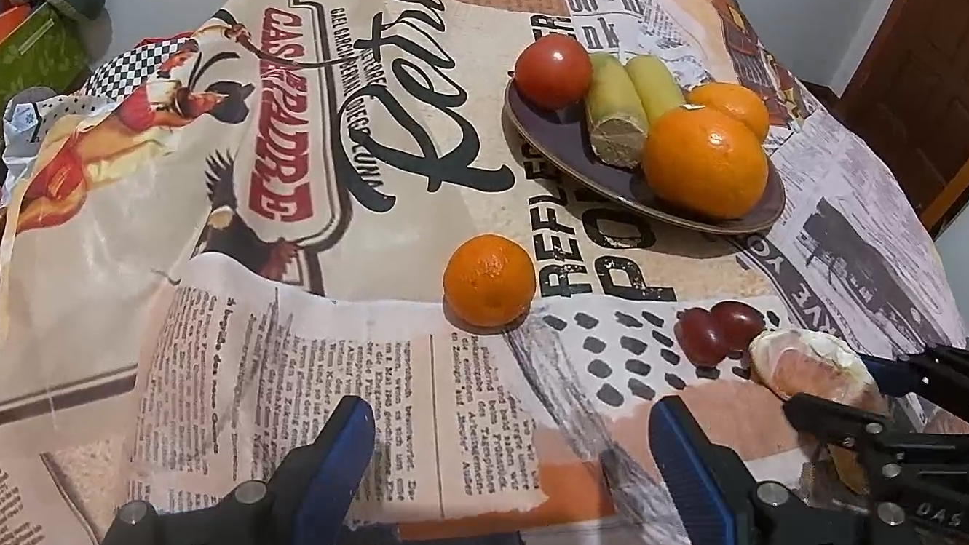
> If you use the tomato @ (553, 62) as a reference, is the newspaper-print cloth @ (220, 362) on the left or the right in the photo?
left
> Suppose the fingers open to 9 centimetres. Is the loose mandarin @ (489, 279) too wide to slip between them?
no
> Is the newspaper-print cloth @ (220, 362) supposed to come closer to the camera or go farther from the camera to get to the tomato @ (553, 62)?
farther
> Toward the loose mandarin @ (489, 279), how far does the tomato @ (553, 62) need to go in each camera direction: left/right, up/down, forward/back? Use centimetres.
left: 3.2, down: 12.8 and back: 7.4
